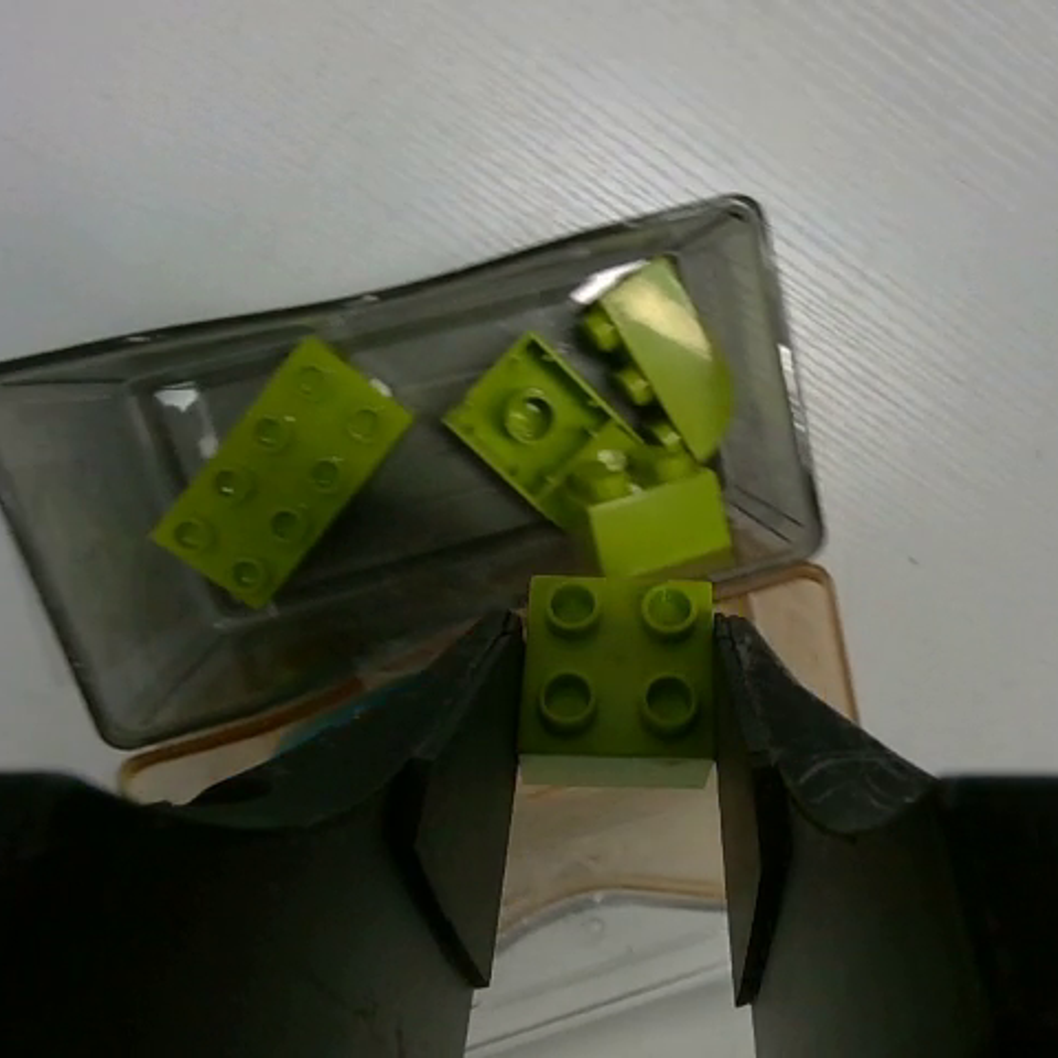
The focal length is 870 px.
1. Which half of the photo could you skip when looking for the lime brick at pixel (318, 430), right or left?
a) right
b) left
a)
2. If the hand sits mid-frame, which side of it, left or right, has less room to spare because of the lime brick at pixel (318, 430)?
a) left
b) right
a)
